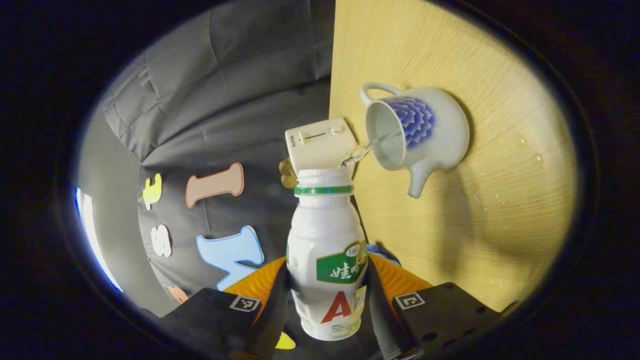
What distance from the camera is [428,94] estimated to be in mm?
96

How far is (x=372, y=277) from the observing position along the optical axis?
92 millimetres

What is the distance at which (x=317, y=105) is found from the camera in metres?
0.731

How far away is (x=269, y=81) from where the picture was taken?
61.5cm

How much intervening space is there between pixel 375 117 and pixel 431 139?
0.064 metres

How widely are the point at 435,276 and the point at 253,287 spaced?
25.5 centimetres

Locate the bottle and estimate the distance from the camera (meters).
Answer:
[328, 254], 0.089 meters

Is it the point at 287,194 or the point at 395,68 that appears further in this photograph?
the point at 287,194

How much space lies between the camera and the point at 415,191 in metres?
0.110

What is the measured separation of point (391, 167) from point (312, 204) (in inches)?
2.99

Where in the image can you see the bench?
(485, 213)

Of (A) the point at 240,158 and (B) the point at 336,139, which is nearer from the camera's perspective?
(B) the point at 336,139

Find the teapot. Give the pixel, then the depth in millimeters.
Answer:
(417,132), 95 millimeters

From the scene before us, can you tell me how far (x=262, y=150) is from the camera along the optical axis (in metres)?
0.682

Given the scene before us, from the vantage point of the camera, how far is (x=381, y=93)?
221 millimetres

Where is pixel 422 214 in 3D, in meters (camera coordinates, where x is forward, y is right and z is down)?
(0.207, 0.148, 0.056)

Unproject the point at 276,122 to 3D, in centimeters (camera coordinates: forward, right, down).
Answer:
(71.0, -20.0, -29.7)

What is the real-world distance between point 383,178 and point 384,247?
0.230 metres

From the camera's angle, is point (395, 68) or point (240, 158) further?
point (240, 158)

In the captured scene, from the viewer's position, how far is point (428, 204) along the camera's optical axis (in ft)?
0.621
